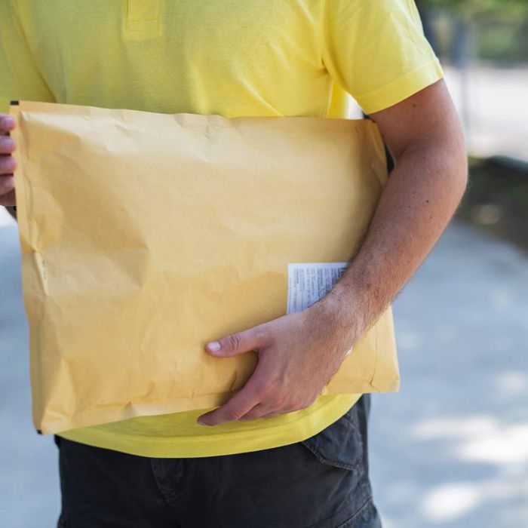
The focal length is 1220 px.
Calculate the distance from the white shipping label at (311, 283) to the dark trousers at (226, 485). around 0.29 m
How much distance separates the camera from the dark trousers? around 1.54 m
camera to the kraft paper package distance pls around 1.39 m
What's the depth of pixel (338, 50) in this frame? around 1.48 m
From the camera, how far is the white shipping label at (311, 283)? around 1.45 m
